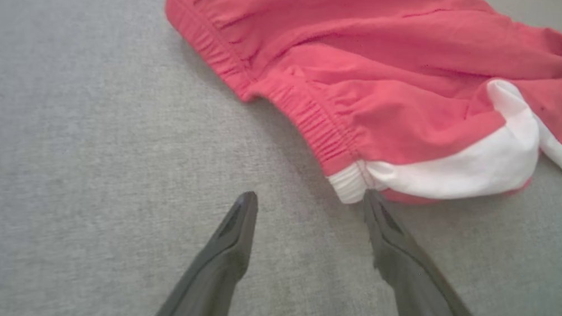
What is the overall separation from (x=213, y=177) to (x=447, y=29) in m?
0.167

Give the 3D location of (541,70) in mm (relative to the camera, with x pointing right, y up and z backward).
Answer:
(185, 63, -175)

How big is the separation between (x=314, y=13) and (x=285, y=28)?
20 millimetres

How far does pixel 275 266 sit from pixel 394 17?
16.6cm

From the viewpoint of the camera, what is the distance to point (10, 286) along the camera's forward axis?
112mm

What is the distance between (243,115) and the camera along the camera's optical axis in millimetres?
162

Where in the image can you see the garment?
(399,73)

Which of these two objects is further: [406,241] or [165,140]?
[165,140]

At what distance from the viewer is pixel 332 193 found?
143 mm

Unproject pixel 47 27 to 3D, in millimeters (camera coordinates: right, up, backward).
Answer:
(-153, 86, -193)

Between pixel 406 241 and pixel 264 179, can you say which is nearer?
pixel 406 241

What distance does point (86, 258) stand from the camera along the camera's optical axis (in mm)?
119

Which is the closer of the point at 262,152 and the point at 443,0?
the point at 262,152

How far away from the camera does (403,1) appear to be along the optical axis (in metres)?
0.177

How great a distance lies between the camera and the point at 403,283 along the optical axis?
0.223 ft

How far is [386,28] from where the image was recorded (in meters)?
0.164

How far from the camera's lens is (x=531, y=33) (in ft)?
0.638

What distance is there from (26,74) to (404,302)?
222 mm
